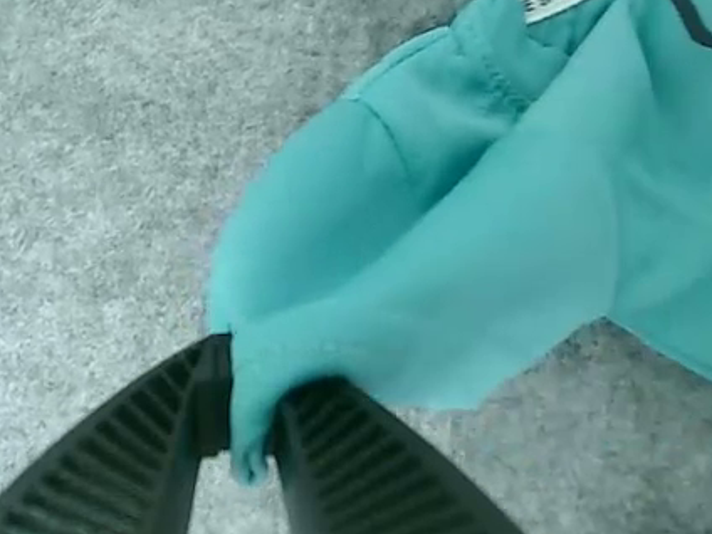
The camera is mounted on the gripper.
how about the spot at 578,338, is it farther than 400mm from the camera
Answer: Nope
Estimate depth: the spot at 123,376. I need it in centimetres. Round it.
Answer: About 25cm
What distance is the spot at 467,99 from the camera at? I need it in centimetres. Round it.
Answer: About 19cm
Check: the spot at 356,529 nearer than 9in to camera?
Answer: Yep
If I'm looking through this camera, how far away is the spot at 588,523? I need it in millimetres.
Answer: About 252mm
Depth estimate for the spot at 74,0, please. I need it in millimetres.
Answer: About 228mm
